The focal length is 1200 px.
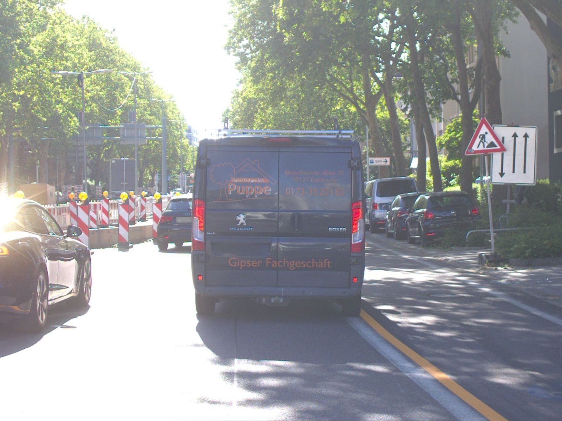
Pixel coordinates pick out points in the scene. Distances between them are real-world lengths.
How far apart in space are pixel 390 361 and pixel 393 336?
201cm

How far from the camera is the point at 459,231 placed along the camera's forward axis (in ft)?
101

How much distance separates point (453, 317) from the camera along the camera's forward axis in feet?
49.7

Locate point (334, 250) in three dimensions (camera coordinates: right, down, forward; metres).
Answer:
(0.60, 0.45, 13.49)

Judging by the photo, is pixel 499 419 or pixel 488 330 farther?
pixel 488 330

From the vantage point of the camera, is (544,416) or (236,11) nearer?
(544,416)

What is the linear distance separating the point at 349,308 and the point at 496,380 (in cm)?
424

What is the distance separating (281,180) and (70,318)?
10.3 feet

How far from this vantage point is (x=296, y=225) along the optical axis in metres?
13.5

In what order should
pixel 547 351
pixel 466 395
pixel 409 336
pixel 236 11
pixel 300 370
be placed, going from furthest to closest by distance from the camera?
1. pixel 236 11
2. pixel 409 336
3. pixel 547 351
4. pixel 300 370
5. pixel 466 395

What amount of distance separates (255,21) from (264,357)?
2225 inches

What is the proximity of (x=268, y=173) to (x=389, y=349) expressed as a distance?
2.65m

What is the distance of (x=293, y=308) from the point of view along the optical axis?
13.3 m

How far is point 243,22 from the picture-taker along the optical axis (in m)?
66.0

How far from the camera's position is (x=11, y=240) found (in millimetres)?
12093

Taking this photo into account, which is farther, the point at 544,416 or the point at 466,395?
the point at 466,395

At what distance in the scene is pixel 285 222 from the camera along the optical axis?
13.5 metres

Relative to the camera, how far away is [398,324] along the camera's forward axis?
14.2 m

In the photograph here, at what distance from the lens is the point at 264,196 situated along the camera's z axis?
13458 millimetres

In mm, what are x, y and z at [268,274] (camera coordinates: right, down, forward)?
(-139, 717, 13505)

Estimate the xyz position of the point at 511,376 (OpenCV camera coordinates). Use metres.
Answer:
(1.96, 1.40, 10.24)

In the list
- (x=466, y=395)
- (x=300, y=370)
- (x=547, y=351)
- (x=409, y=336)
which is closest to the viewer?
(x=466, y=395)

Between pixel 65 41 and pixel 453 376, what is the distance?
65633mm
